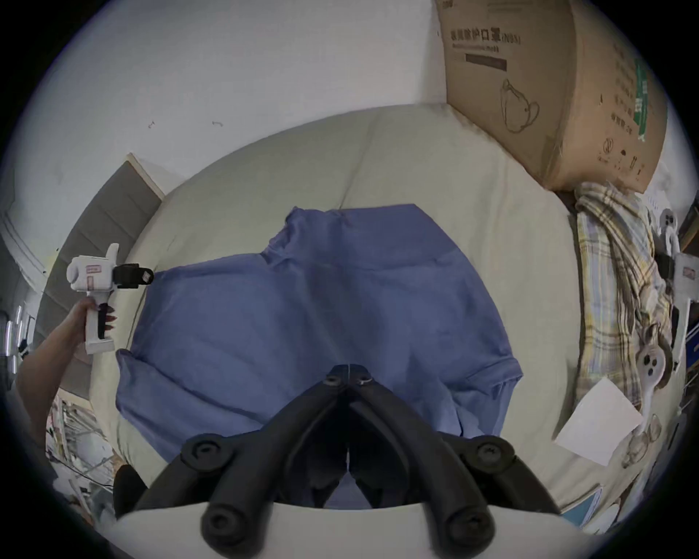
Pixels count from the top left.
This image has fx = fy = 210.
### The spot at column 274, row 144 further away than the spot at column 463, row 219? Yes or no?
yes

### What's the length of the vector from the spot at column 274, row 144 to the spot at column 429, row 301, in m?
around 0.704 metres

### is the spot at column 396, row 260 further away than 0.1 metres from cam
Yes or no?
yes

